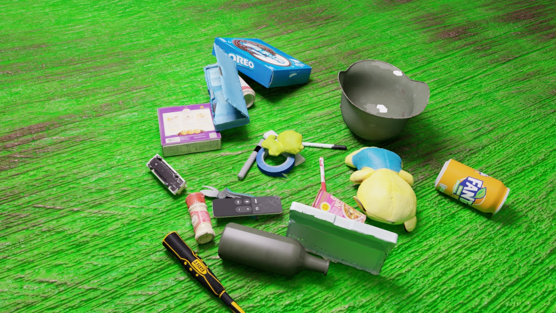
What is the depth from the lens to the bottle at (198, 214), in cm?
81.8
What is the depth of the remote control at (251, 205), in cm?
84.3
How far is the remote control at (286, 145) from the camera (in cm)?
100.5
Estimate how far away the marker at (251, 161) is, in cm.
96.6
